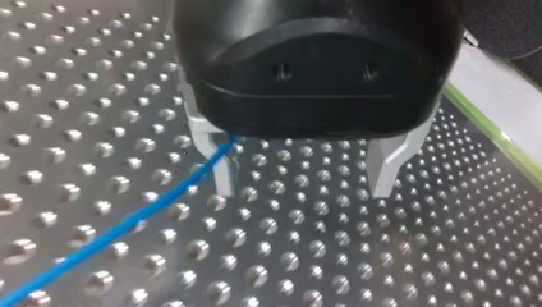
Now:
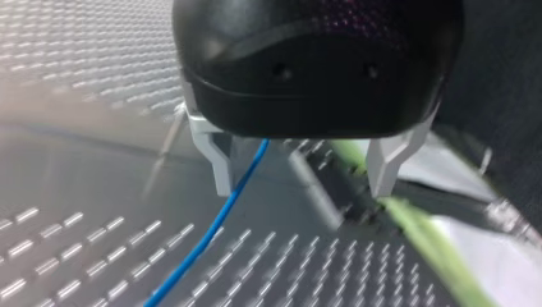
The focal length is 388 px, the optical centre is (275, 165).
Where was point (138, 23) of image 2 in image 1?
out of view
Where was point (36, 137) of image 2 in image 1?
out of view
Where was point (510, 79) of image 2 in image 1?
out of view
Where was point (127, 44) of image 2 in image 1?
out of view
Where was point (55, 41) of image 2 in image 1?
out of view
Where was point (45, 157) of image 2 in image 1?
out of view
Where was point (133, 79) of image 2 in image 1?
out of view
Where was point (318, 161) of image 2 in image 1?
out of view
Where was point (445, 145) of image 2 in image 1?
out of view
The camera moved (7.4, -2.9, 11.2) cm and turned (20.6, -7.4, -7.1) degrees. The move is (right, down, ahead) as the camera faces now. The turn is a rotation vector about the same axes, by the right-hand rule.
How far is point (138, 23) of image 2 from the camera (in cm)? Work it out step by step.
Same point in image 1: out of view, so can't triangulate
Estimated depth ≈ 46.5 cm
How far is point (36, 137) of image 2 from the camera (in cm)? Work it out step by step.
Same point in image 1: out of view, so can't triangulate
Estimated depth ≈ 22.5 cm
